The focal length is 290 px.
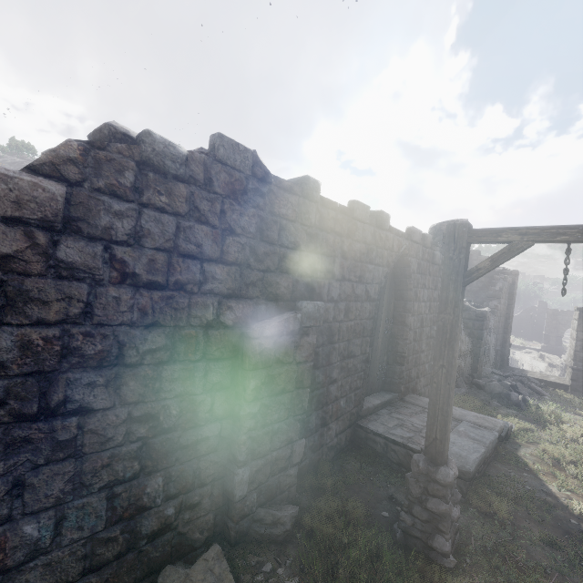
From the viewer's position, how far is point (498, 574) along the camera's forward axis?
3920 millimetres

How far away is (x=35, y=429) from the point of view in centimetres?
251

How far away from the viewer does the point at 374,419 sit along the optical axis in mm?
7164

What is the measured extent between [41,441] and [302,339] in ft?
10.4

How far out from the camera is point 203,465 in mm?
3775

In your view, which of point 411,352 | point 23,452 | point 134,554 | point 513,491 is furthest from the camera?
point 411,352

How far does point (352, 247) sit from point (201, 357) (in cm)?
363

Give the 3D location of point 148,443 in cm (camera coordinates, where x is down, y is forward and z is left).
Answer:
(168, 323, 158)

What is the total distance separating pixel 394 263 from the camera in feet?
24.2

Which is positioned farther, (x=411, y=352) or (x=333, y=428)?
(x=411, y=352)

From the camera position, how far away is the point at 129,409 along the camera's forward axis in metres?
3.06

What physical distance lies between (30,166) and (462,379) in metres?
14.9

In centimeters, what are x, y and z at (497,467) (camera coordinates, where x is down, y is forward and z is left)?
(410, 677, -479)

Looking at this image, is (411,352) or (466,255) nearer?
(466,255)

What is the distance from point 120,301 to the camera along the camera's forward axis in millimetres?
2910

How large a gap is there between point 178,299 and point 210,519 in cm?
305

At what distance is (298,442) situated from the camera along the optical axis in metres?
4.79

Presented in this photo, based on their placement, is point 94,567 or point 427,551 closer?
point 94,567

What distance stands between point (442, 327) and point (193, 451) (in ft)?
12.6

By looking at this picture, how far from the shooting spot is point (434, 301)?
9938 mm

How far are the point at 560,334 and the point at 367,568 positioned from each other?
53358mm

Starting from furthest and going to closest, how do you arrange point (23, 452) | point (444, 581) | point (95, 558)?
point (444, 581) → point (95, 558) → point (23, 452)

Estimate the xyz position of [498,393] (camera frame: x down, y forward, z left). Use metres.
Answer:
(4.24, 12.16, -8.64)
